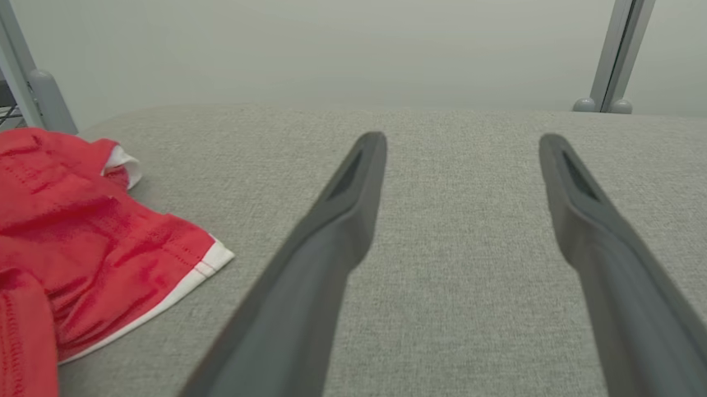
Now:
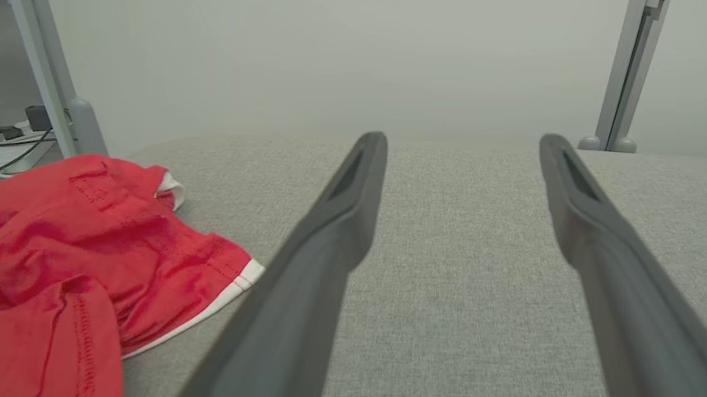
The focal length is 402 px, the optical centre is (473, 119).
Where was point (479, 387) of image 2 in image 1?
[479, 380]
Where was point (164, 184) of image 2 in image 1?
[113, 159]
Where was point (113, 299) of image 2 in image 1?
[49, 295]
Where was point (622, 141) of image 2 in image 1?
[618, 103]
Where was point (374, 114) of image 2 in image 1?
[357, 79]
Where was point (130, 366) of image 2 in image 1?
[73, 371]
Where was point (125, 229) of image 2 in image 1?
[63, 213]
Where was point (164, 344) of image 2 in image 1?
[114, 343]
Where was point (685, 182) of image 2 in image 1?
[691, 143]
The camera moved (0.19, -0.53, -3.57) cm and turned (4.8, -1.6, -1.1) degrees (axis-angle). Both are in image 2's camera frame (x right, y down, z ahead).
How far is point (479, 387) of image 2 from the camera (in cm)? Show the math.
Match in image 1: (479, 380)
Lens distortion: small
Without the rotation = (479, 380) rotated by (-4.8, 1.6, 1.1) degrees = (485, 431)
Shift in y = 431 − 387 = 44 px
Pixels from centre = 431 − 119 = 312 px
Depth = (focal length × move down − pixels from centre × move ahead) ÷ shift = (402 × (-0.53) − 312 × (-3.57)) ÷ 44 = (-213.06 − (-1113.84)) ÷ 44 = 900.78 ÷ 44 = 20.5 cm
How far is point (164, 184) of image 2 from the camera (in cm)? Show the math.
Match in image 1: (113, 159)
Lens distortion: too large to triangulate
Estimated depth ≈ 28.8 cm
